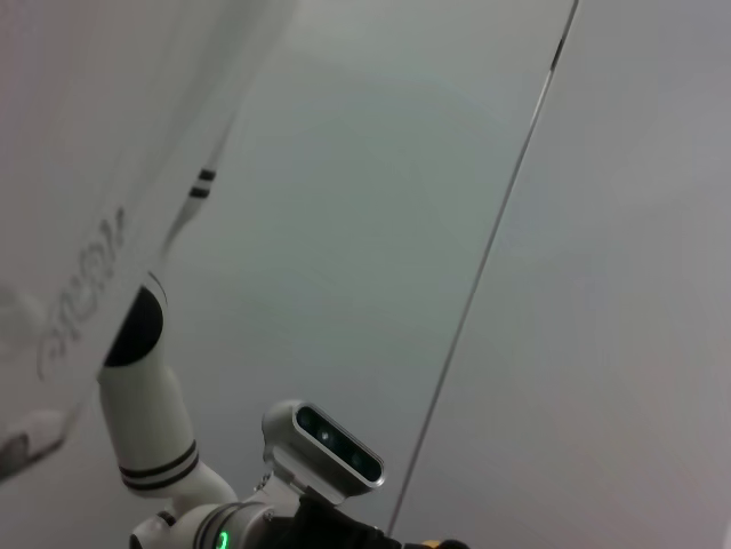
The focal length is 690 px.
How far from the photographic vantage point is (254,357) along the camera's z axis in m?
0.741

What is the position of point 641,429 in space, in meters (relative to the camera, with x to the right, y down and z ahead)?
(0.322, 0.182, 0.838)

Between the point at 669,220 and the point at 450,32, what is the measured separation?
35.7cm

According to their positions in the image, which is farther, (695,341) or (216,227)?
(695,341)

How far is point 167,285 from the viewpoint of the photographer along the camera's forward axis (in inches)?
28.65

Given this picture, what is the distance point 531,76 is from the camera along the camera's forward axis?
84.6cm

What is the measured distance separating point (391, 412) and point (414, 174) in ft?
0.891

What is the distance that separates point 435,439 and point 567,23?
1.745 ft

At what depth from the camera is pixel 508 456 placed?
0.793 meters

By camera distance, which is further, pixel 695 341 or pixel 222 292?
pixel 695 341

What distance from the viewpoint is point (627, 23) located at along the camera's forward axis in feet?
2.904

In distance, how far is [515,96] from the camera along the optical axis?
838 mm

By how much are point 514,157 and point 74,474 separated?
23.28 inches

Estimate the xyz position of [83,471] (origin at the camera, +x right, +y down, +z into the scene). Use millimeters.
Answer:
(-288, 193, 696)

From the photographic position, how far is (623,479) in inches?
32.51

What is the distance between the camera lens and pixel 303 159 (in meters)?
0.771

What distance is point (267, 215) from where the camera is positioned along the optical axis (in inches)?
29.79

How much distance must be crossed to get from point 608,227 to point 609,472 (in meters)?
0.293

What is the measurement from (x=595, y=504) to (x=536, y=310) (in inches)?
9.27

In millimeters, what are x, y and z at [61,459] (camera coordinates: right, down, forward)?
(-310, 180, 693)
